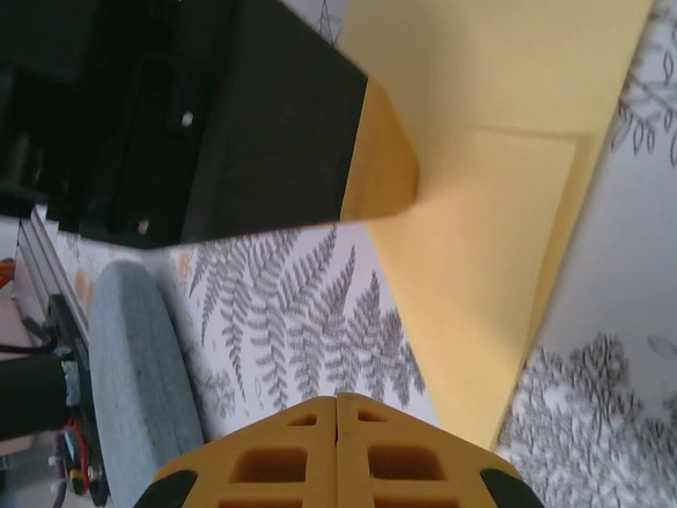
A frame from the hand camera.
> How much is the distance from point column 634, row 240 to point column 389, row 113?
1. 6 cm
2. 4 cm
1. 6 cm
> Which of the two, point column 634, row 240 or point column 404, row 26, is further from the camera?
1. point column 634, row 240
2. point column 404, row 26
2. point column 404, row 26
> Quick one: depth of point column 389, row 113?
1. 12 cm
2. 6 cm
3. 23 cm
1. 12 cm
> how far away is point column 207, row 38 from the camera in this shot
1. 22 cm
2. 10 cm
2. 10 cm
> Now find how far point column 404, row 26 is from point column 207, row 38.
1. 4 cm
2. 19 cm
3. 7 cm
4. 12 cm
3. 7 cm
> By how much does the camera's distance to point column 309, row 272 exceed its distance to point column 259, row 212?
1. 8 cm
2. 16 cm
1. 8 cm
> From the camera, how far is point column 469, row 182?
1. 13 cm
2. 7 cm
1. 13 cm
